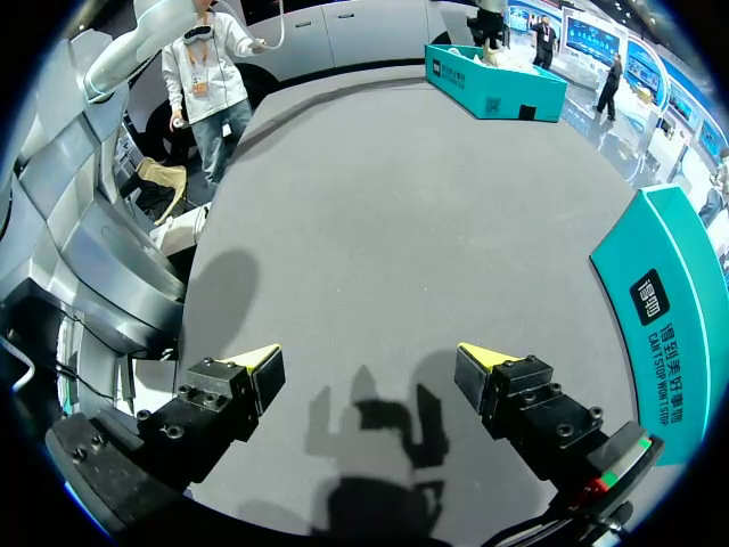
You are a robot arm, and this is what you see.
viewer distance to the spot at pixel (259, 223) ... 36 centimetres.
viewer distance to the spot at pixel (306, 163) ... 43 centimetres.
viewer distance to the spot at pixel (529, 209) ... 30 centimetres.
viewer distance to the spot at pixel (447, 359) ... 22 centimetres.
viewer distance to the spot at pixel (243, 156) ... 50 centimetres.
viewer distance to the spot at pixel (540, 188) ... 32 centimetres.
